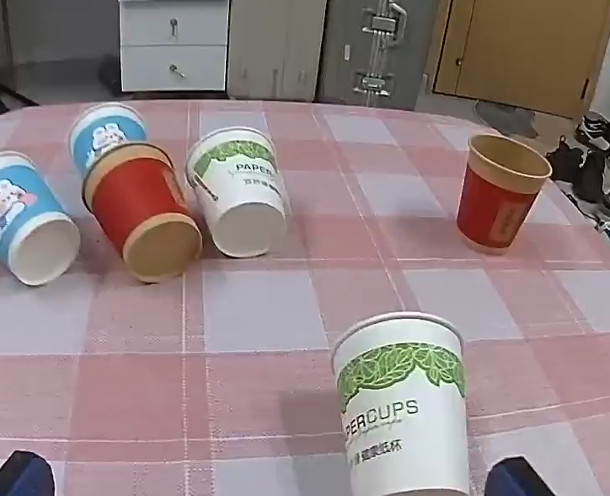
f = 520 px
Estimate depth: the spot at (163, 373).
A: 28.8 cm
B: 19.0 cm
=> A
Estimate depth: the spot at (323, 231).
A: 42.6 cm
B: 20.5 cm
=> A
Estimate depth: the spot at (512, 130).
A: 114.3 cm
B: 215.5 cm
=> B
